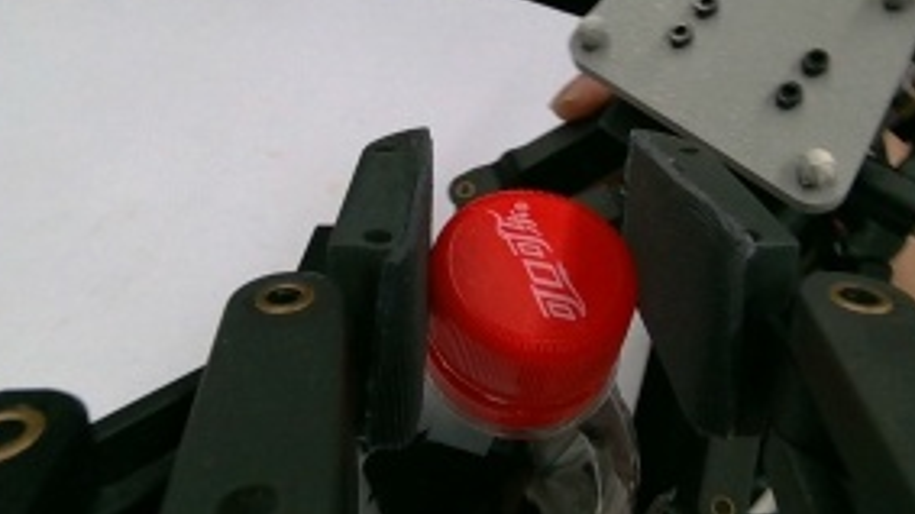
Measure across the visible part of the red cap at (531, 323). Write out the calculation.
Physical size ≈ 3.9 cm
Opposite edges: (528, 438), (536, 192)
Size in the image = sqrt((536 - 528)^2 + (438 - 192)^2) = 246 px
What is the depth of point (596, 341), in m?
0.097
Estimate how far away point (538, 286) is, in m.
0.100
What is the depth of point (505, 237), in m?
0.110
